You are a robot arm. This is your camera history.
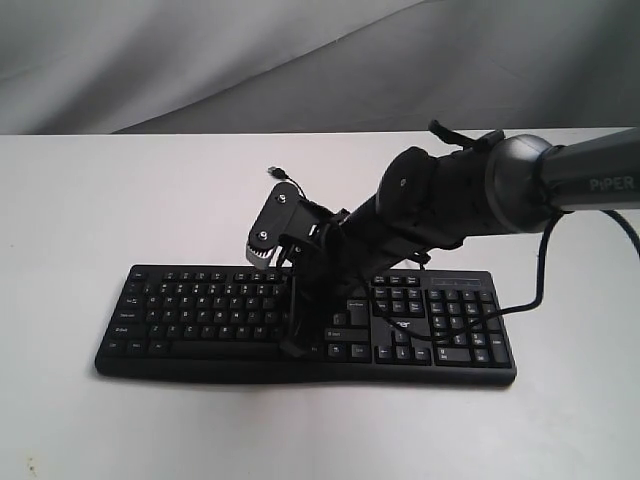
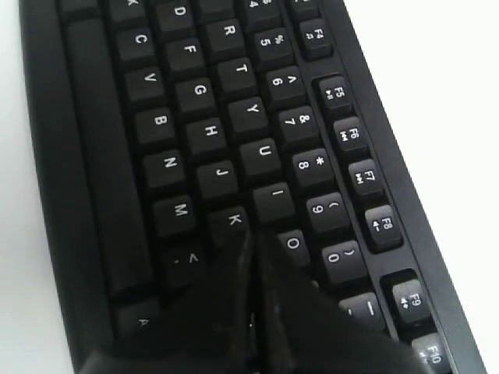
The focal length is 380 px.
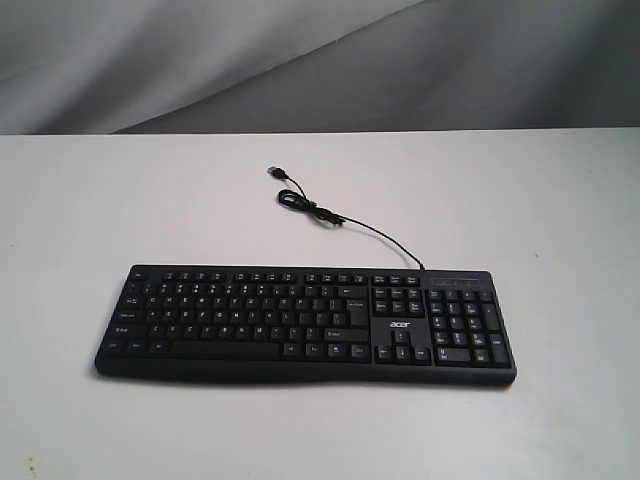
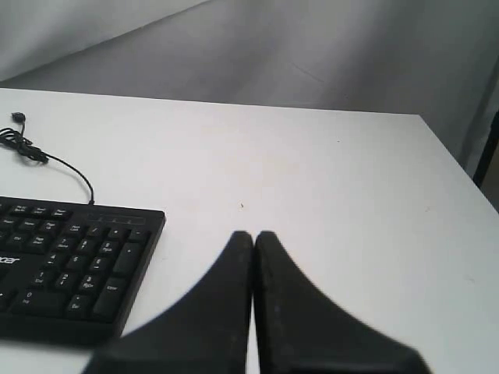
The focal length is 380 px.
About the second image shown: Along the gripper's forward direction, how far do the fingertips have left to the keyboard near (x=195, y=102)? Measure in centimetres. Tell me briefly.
Approx. 5.8cm.
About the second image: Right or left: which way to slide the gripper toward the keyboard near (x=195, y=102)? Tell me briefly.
Left, judging by the image.
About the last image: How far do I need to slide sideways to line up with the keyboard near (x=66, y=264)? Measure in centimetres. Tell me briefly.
I'd say 14.9cm left.
